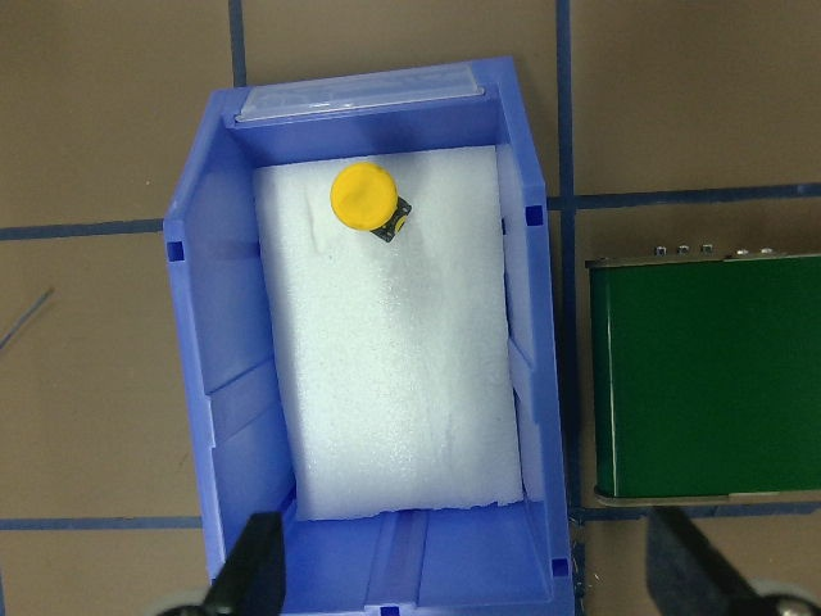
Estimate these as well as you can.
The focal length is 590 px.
The physical width of the yellow button at pixel <363, 191> comes out to 37 mm.
From the lens, the yellow button at pixel <363, 191> is about 335 mm away.
